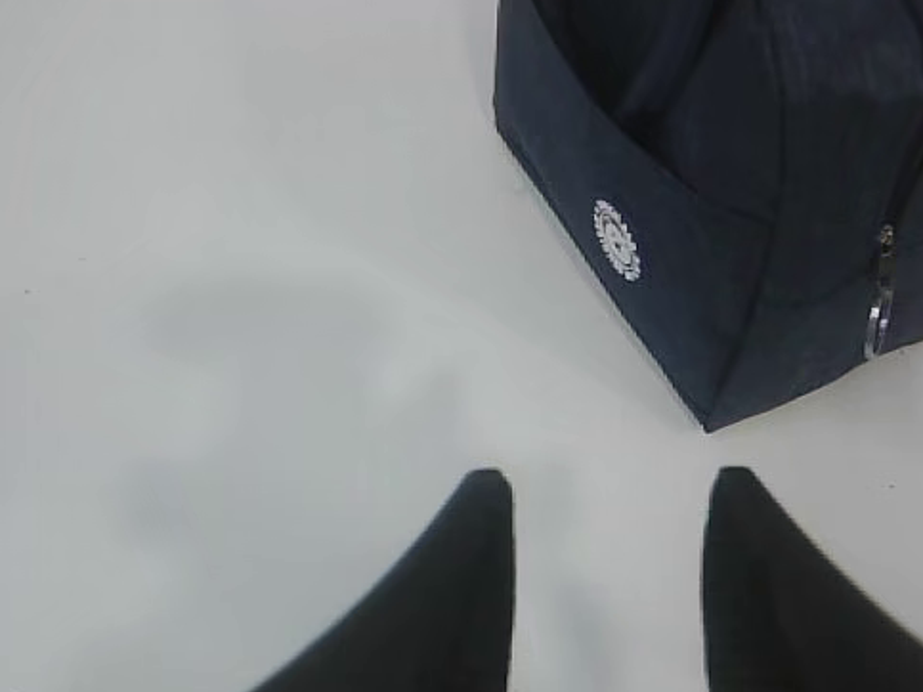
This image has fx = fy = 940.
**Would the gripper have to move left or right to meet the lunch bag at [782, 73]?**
Right, as far as I can tell.

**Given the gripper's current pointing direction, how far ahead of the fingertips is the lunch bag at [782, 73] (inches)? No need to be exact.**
7 in or so.

